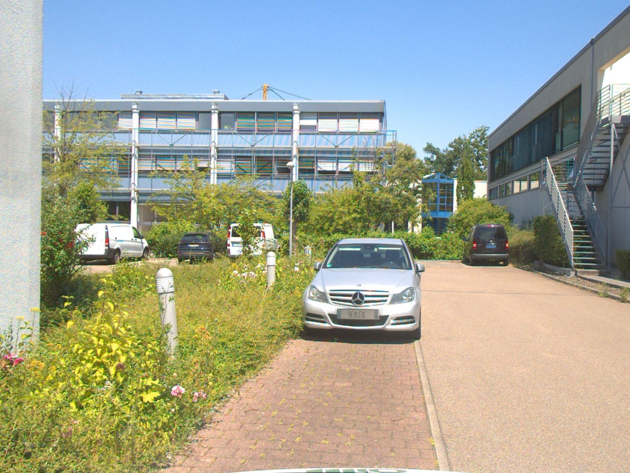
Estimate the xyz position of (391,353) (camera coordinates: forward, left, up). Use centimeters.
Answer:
(837, -101, -147)

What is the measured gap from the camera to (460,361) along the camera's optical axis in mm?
7815

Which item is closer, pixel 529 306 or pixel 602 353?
pixel 602 353

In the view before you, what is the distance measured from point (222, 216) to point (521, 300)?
25444 millimetres

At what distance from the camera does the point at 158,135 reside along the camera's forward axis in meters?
47.3

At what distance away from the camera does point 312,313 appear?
908 centimetres

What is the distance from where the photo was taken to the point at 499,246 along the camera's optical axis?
28962 millimetres

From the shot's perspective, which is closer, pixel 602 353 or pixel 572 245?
pixel 602 353

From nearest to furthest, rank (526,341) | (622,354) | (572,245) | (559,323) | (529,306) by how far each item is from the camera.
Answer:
(622,354), (526,341), (559,323), (529,306), (572,245)

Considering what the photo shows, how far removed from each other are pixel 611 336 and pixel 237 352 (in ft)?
20.9

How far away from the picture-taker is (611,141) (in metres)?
24.8

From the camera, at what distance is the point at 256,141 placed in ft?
152

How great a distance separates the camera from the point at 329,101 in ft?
155

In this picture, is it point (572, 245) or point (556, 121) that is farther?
point (556, 121)

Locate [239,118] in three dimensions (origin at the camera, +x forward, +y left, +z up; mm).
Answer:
(47679, 5630, 8452)

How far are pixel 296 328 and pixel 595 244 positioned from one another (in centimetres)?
2099

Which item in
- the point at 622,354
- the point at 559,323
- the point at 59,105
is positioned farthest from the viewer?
the point at 59,105

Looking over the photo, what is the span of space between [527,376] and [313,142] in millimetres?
39709

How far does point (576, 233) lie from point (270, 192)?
19.6m

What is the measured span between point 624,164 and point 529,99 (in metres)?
19.2

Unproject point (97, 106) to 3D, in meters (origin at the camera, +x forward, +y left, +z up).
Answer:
(47.49, 16.22, 9.23)

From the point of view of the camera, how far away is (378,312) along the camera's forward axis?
354 inches

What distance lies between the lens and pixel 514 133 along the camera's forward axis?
149ft
